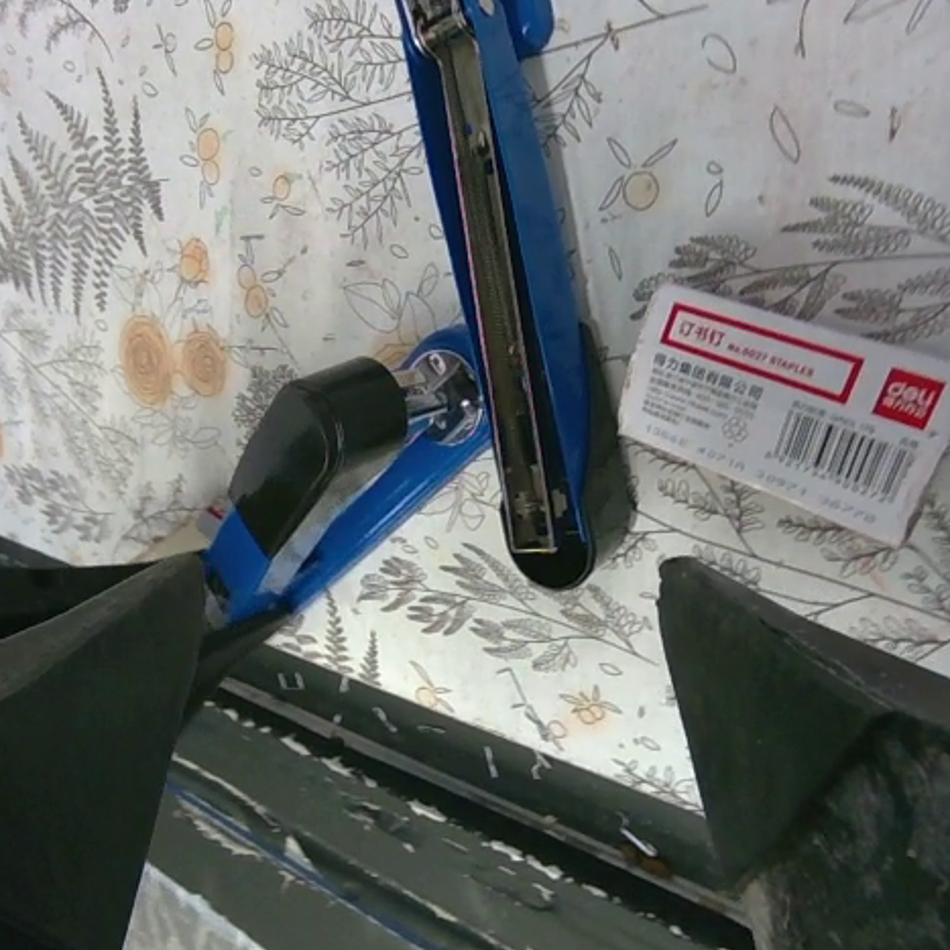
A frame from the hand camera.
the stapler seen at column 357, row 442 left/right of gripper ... left
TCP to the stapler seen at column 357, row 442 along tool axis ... 2.0 in
